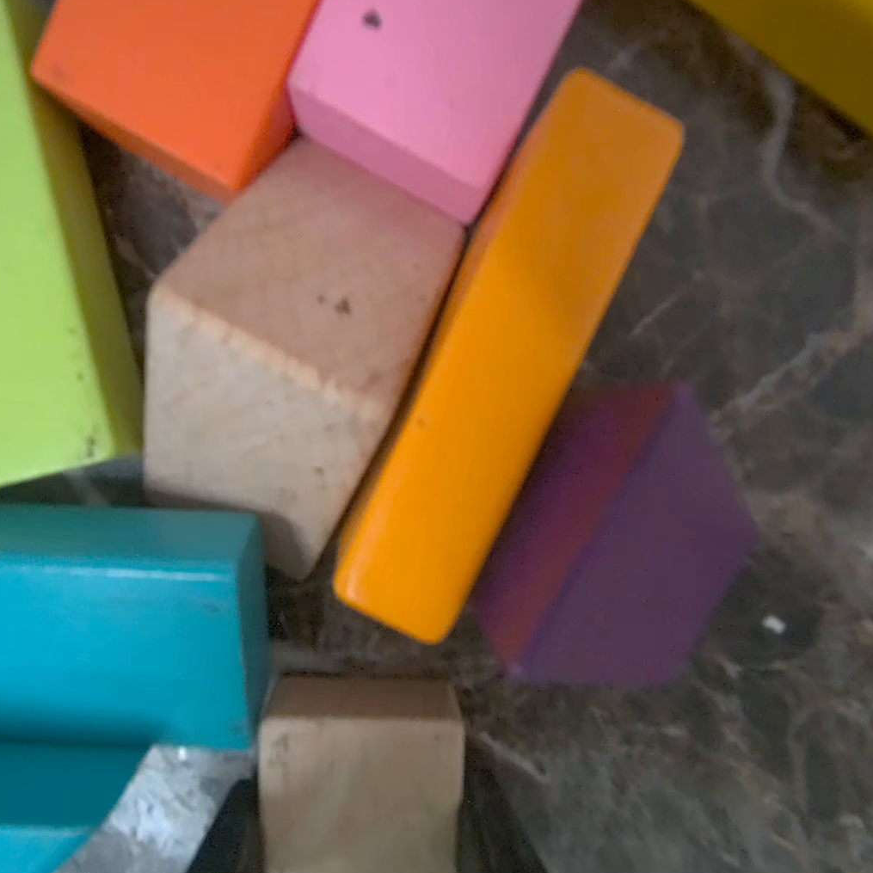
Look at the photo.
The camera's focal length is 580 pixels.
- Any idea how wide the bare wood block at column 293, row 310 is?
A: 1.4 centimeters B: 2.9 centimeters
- B
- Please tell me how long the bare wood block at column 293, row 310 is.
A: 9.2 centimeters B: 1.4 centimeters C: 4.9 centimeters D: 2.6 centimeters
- C
